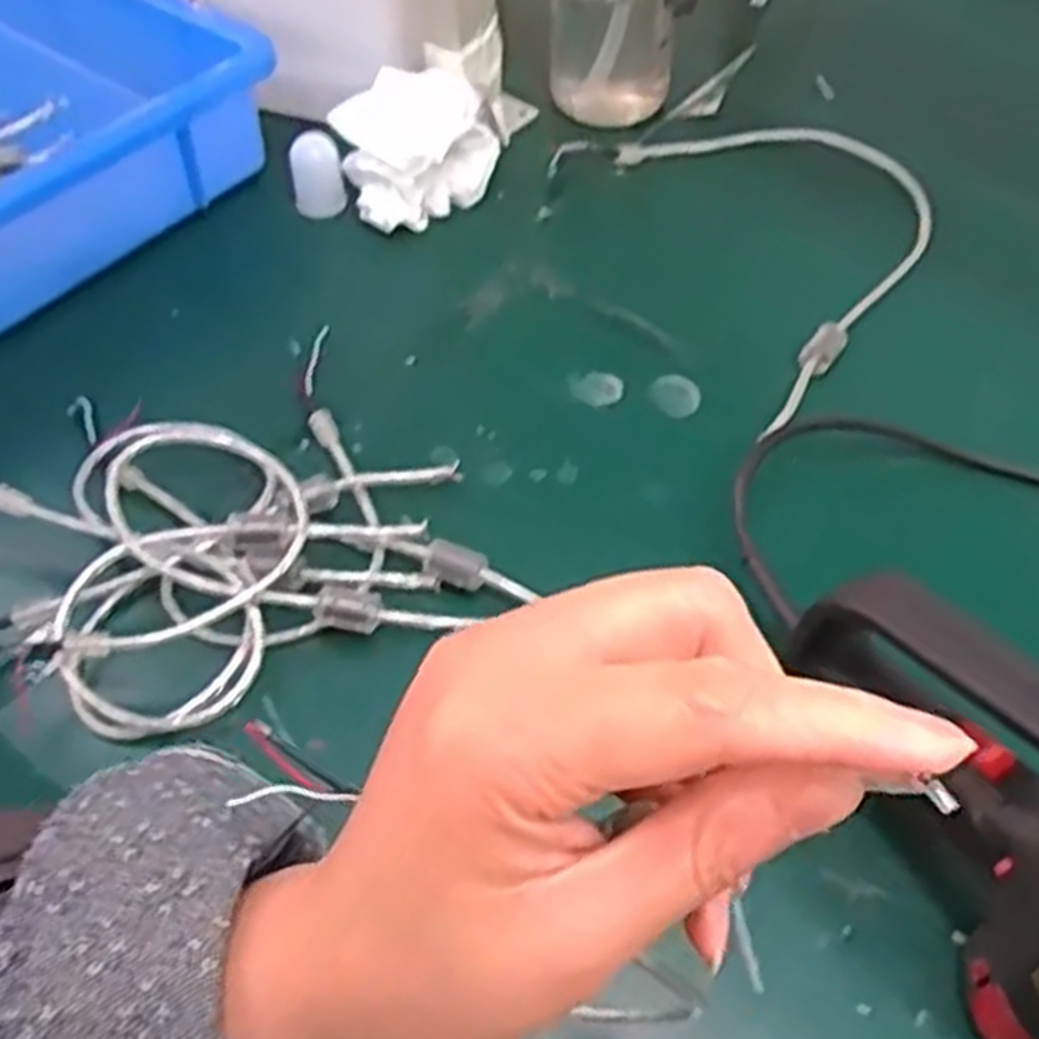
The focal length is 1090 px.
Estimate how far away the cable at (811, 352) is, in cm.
61.7
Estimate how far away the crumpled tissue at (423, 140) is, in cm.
62.4
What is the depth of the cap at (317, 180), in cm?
62.5
